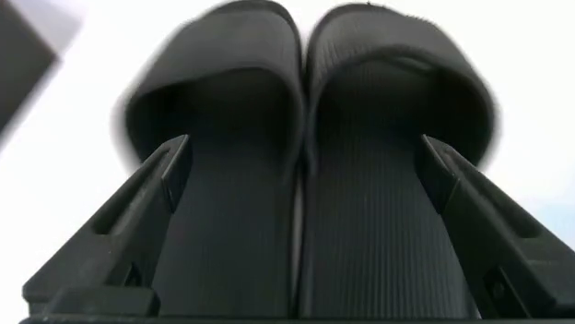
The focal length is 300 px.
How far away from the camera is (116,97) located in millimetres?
259

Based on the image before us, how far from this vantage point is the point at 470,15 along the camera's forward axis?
246mm

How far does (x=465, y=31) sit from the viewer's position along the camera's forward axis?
0.241 m

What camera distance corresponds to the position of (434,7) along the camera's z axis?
25.3 cm

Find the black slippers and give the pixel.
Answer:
[305, 152]

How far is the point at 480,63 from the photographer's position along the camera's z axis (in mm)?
232

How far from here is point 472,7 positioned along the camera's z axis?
0.817 ft

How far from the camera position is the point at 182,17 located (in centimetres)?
27.3

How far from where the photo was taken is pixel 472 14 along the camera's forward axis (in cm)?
24.6

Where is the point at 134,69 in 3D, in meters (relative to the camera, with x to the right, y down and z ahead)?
(-0.140, -0.084, 0.272)
